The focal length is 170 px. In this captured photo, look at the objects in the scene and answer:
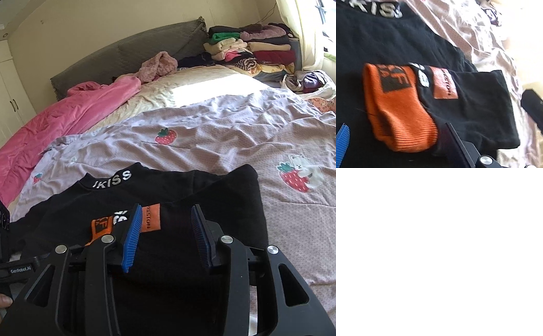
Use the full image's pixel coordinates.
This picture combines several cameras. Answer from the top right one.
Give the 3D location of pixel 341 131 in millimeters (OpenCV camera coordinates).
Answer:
(-58, 30, 88)

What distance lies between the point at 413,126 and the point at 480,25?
50.7 centimetres

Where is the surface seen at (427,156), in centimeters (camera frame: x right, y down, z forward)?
(-1.0, 7.1, 15.9)

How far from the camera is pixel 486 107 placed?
23.4cm

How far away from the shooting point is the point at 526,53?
1.613m

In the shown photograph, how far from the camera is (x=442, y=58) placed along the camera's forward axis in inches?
9.90

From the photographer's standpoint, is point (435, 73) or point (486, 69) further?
point (486, 69)

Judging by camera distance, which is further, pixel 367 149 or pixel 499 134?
pixel 499 134

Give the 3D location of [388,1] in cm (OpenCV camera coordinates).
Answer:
(-6.2, -11.0, 20.1)

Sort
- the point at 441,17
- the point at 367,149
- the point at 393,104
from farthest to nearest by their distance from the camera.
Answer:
the point at 441,17, the point at 393,104, the point at 367,149

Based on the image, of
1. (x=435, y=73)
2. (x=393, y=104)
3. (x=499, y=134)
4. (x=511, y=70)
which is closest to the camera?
(x=393, y=104)

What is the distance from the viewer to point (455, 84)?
210 millimetres

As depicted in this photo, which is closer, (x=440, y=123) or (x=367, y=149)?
(x=367, y=149)

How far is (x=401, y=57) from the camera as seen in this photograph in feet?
0.623

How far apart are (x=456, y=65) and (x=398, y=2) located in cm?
12.9

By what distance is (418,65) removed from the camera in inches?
7.12

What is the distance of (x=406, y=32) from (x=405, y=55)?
3.9cm

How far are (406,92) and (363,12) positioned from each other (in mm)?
109

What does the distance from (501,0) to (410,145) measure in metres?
1.934

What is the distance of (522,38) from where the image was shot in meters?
1.660

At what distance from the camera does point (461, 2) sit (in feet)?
1.806

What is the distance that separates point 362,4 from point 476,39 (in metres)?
0.307

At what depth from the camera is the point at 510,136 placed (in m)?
0.227
